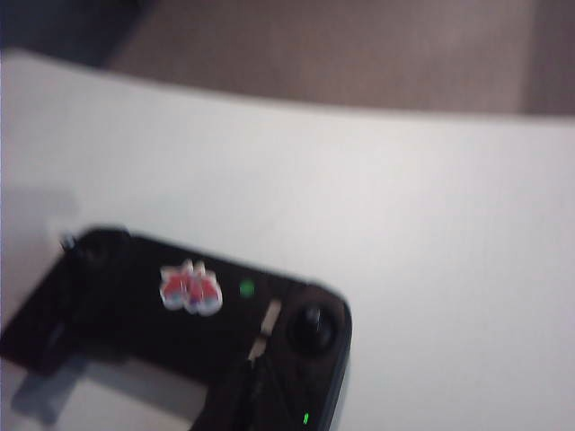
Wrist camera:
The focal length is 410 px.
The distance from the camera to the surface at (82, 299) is 27.0 centimetres.
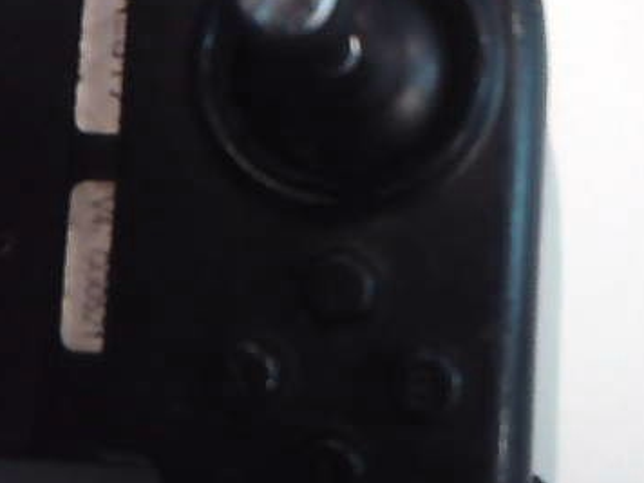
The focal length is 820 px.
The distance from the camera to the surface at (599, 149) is 11.6 centimetres.
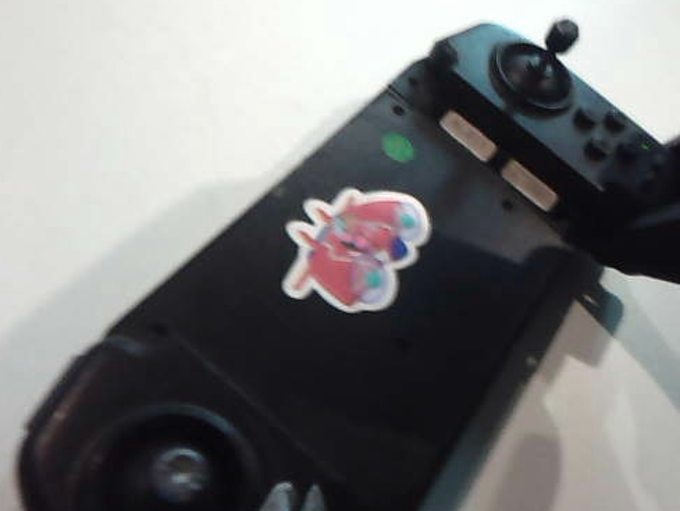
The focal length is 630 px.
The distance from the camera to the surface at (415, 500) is 14.3 centimetres.
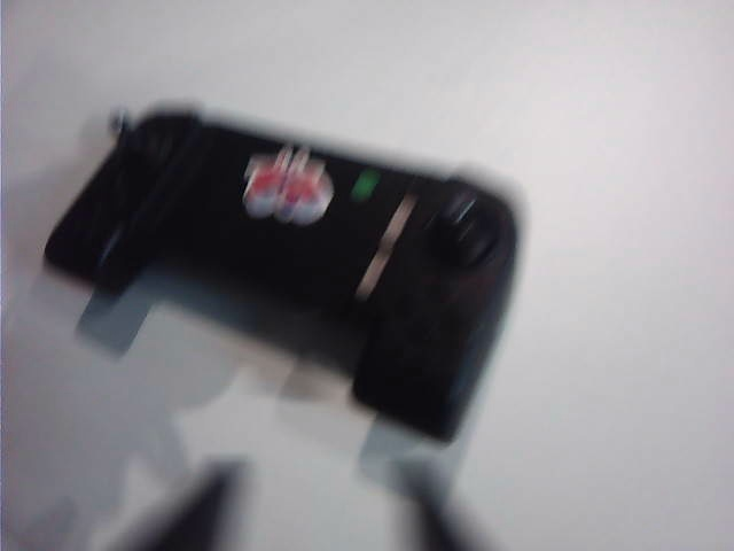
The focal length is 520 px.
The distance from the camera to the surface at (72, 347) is 28.3 centimetres.
